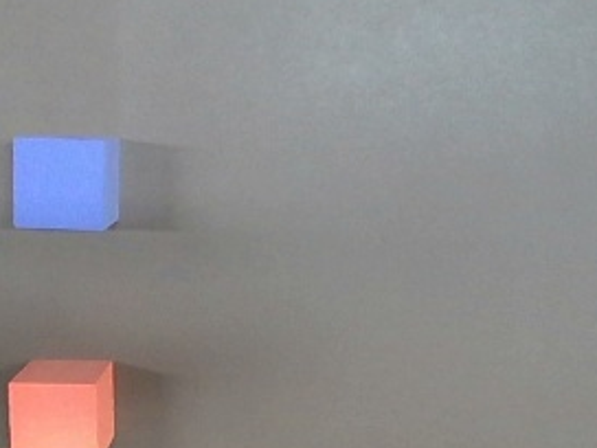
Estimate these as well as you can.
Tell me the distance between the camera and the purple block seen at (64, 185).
55.5 centimeters
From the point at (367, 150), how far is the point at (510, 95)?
10.6 centimeters
